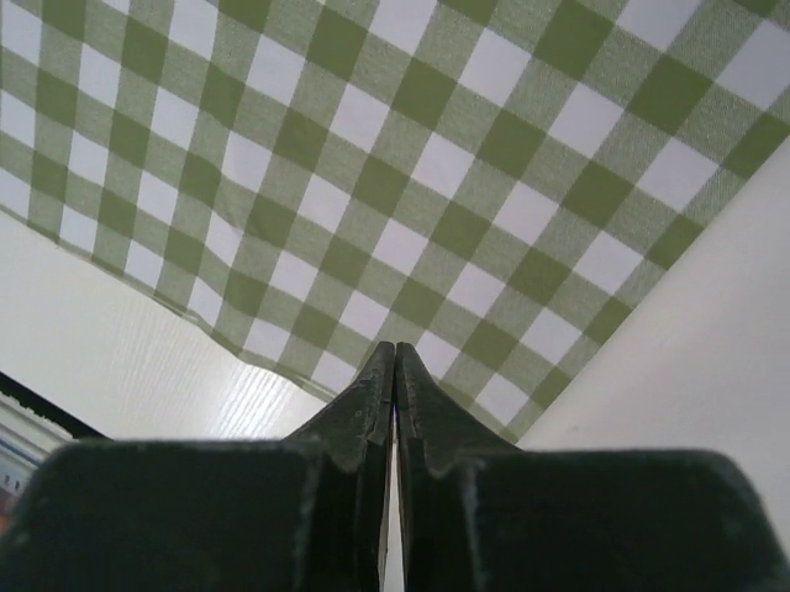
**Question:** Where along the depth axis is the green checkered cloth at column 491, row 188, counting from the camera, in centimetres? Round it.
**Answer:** 24 cm or so.

